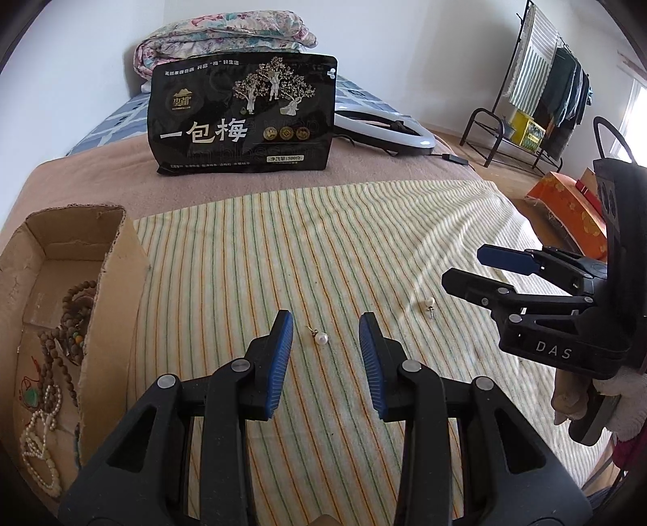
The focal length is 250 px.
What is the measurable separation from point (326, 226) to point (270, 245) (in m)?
0.06

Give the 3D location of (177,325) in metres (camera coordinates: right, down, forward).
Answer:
(-0.105, 0.050, 0.151)

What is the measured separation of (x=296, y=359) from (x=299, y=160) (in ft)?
0.78

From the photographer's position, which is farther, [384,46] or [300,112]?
[384,46]

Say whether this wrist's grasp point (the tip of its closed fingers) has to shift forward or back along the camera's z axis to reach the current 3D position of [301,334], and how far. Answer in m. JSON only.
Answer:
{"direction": "forward", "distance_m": 0.035}

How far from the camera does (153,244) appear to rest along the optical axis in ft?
0.63

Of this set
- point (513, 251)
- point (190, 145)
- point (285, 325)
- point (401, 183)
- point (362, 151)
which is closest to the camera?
point (285, 325)

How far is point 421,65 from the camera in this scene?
1.27m

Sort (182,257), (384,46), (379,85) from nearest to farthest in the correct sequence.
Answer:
1. (182,257)
2. (384,46)
3. (379,85)

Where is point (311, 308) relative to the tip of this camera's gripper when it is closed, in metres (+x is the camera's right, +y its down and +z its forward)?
(-0.009, 0.004, 0.050)

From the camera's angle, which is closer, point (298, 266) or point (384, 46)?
point (298, 266)

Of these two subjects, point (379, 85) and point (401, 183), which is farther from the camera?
point (379, 85)

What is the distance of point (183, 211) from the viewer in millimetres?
221

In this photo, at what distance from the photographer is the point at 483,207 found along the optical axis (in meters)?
0.33

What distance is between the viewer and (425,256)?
23.4cm

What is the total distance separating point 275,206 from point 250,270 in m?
0.08

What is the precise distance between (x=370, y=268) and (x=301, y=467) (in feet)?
0.54

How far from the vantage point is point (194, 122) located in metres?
0.24

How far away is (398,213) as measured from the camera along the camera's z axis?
27.5cm

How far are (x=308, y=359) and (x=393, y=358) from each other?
0.09 meters

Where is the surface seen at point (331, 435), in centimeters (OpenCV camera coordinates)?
(0.4, 11.0, 12.3)

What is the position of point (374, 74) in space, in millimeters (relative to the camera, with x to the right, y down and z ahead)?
(326, -1184, 1297)

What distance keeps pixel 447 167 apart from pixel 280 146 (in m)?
0.32

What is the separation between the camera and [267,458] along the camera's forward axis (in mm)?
107

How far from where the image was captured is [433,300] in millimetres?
195

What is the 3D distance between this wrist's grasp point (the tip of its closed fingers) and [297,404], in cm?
5.9

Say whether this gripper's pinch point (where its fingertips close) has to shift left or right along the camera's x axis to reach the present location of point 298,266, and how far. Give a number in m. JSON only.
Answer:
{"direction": "left", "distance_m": 0.021}
